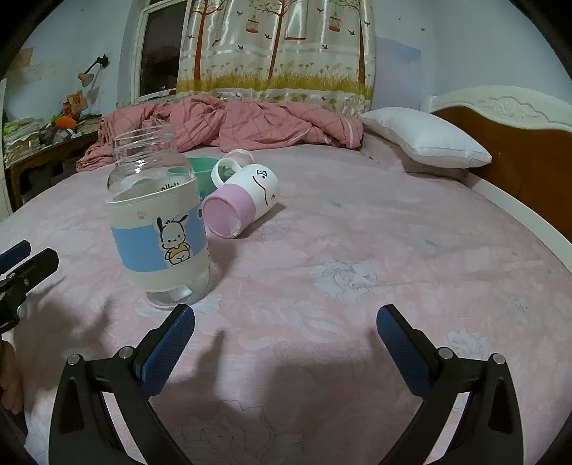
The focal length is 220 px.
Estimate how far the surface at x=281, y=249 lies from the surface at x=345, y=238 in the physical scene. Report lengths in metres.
0.090 metres
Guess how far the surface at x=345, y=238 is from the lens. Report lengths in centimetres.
28.3 centimetres
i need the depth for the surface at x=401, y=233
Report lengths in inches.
11.9 inches
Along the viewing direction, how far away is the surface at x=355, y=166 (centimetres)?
66.9 centimetres
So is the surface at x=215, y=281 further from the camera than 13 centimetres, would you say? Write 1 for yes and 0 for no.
1
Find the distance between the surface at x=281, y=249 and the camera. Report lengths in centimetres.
25.3 centimetres
